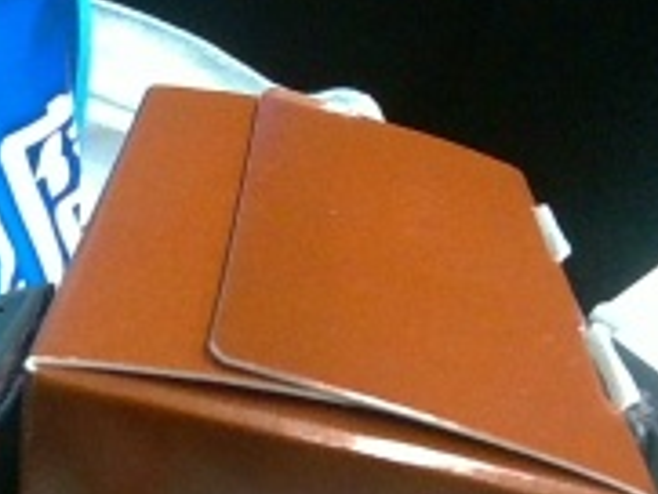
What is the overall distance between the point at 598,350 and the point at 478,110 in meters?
0.97

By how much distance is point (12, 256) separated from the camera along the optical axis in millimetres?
139

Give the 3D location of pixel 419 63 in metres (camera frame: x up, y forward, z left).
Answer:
(0.220, 1.014, -0.104)

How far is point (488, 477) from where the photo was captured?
0.07 meters

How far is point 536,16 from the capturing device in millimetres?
970

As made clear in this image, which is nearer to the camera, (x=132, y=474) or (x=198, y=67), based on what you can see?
(x=132, y=474)

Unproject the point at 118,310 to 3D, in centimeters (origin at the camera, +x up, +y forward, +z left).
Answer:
(-0.6, 7.4, 2.0)

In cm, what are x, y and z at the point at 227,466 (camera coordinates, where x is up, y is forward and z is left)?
(-2.0, 6.9, 0.9)

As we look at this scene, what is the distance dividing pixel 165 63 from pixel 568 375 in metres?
0.19

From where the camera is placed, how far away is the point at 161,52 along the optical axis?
0.789 ft

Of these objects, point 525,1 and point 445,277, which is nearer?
point 445,277

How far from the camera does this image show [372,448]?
69mm

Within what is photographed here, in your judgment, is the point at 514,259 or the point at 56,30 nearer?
the point at 514,259

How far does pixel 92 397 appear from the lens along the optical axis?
2.57 inches

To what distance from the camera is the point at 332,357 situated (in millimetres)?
74

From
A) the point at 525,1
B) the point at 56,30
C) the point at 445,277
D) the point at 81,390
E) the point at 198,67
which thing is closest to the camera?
the point at 81,390

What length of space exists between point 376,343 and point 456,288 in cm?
1.6

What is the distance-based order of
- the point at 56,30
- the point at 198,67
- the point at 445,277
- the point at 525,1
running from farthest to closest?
the point at 525,1, the point at 198,67, the point at 56,30, the point at 445,277

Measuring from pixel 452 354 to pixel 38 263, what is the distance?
97mm

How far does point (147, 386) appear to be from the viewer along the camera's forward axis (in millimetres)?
67

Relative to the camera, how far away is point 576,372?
8.4 cm

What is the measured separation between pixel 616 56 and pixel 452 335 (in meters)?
0.97

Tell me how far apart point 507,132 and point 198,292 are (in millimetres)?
995
